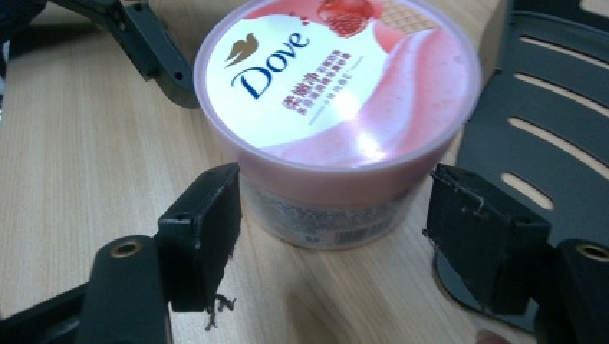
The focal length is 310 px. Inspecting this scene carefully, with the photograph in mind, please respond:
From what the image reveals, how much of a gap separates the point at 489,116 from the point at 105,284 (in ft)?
0.645

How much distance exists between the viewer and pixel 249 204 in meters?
0.155

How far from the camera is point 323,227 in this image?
118 millimetres

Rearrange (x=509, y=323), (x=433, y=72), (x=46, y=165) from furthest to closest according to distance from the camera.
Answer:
1. (x=46, y=165)
2. (x=509, y=323)
3. (x=433, y=72)

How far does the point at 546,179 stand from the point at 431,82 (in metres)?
0.104

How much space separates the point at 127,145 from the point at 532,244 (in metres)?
0.191

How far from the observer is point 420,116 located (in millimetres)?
95

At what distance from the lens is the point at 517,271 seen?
6.8 cm

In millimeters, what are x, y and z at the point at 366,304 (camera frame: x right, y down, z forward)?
(26, 56, 130)

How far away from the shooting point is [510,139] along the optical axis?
0.171 metres

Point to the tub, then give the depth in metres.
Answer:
(338, 86), 0.101 metres

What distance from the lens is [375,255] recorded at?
0.141 m

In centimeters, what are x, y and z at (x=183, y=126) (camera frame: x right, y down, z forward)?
(-7.2, -2.7, 18.5)

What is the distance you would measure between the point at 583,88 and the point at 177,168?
24.5 cm

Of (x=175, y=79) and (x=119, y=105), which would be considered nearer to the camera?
(x=175, y=79)

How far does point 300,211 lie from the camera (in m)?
0.110

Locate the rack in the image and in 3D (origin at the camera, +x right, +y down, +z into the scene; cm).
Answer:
(545, 122), at (13.7, -2.8, 17.7)

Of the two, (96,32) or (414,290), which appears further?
(96,32)

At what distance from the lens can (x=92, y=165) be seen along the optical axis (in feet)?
0.567
